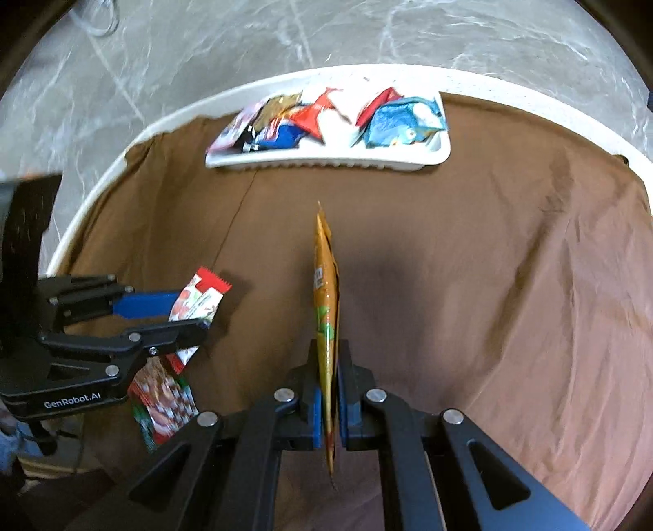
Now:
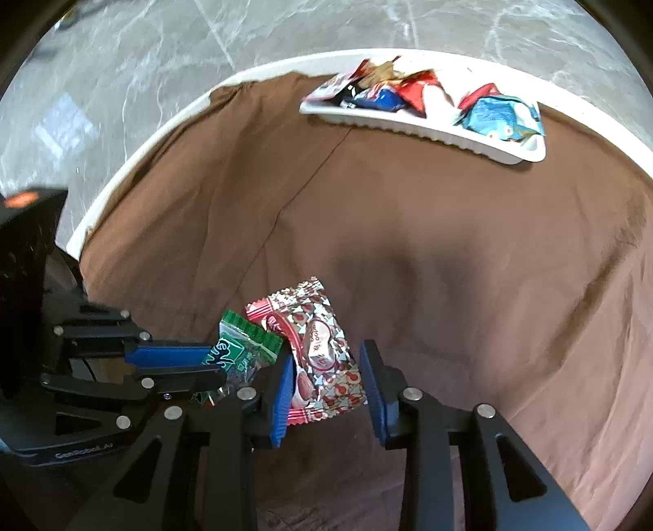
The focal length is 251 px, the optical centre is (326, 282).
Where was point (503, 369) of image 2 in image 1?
[442, 374]
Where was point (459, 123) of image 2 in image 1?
[360, 140]
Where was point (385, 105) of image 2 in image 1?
[285, 142]
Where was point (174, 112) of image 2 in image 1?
[95, 181]
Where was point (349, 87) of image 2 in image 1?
[248, 128]
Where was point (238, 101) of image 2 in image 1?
[152, 156]
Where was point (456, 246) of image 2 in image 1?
[372, 271]
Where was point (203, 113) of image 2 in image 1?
[121, 176]
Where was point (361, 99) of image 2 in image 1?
[262, 140]
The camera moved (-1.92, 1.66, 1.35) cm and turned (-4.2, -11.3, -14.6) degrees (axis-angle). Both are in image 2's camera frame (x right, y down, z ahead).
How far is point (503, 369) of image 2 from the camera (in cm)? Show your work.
Match in image 1: (442, 374)
Lens distortion: too large to triangulate
Depth by eye ≈ 10.8 cm
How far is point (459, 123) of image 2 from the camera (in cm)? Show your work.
Match in image 1: (360, 140)
Lens distortion: too large to triangulate
Depth by eye ≈ 19.7 cm
